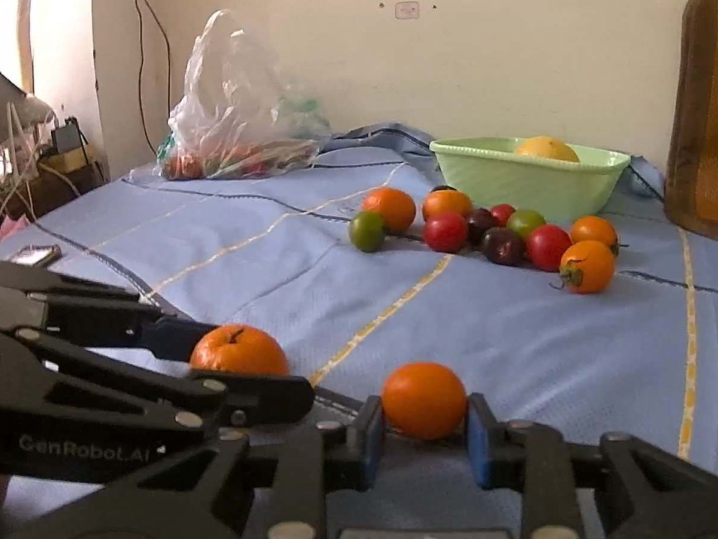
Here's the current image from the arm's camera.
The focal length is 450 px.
Question: If someone slid the large yellow fruit located at <551, 147> over to the round orange fruit located at <425, 398>, would it travel up or down in the frame?
Answer: down

Question: Which direction, right or left, gets the large yellow fruit located at <551, 147> over to the round orange fruit located at <425, 398>?
Answer: left

Question: Which direction in the image, down or up, should the large yellow fruit located at <551, 147> be moved toward the red fruit located at <445, 231>?
Answer: down

Question: Is the round orange fruit located at <425, 398> farther from the camera or closer to it than the large yellow fruit located at <551, 147>?
Answer: closer

Question: If the round orange fruit located at <425, 398> stays put, does the red fruit located at <445, 231> need a nudge closer to the camera or farther from the camera to meet it?
Answer: closer

